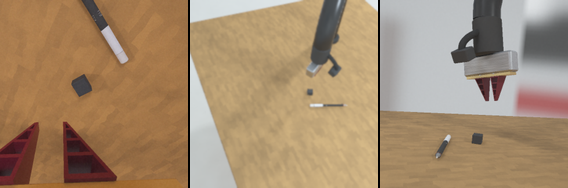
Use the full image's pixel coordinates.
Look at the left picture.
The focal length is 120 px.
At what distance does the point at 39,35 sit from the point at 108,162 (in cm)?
26.5

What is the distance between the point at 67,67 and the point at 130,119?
0.132m

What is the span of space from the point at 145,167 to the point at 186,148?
80 mm

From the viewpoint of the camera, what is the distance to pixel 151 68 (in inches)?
6.97

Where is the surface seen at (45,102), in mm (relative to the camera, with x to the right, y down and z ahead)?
(-85, 15, 183)

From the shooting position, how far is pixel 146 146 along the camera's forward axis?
0.240 m

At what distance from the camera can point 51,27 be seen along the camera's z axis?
139 mm

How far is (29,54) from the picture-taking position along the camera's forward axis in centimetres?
14.8

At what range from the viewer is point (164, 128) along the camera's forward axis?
224mm

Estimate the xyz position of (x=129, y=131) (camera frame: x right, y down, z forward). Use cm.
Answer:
(5.6, 6.5, 22.2)

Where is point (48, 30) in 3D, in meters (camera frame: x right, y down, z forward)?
(-0.060, -0.082, 0.140)

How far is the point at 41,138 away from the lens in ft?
0.711

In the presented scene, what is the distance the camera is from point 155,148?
0.796ft

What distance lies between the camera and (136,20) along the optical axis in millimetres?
150

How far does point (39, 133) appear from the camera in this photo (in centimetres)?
21.2
